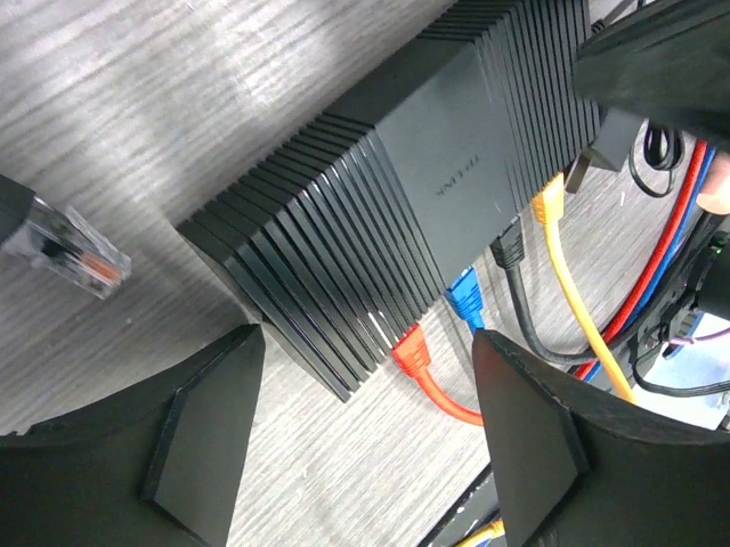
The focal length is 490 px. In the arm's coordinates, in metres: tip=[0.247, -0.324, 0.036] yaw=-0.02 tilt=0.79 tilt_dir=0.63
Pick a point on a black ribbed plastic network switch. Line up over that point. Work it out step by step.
Black ribbed plastic network switch: pixel (353, 225)
Where the gripper would land: (364, 334)
Gap right in the picture ≈ -0.006 m
Gap up in the picture ≈ 0.037 m
Picture right, in the arm's axes = (cos(yaw), sin(yaw)) = (cos(-0.02), sin(-0.02)) = (1.000, -0.020)
Picture up, in the arm's axes = (-sin(yaw), cos(yaw)) = (0.020, 1.000)
Move = gap right · picture right + gap up · picture up = -0.006 · (1.000, -0.020) + 0.037 · (0.020, 1.000) = (-0.005, 0.037) m
Goal = tip + move = (0.247, -0.324) + (-0.005, 0.037) = (0.242, -0.287) m
Distance to move = √((-0.005)² + 0.037²) = 0.037 m
Already lined up (within 0.02 m)? 0.037 ≥ 0.02, so no
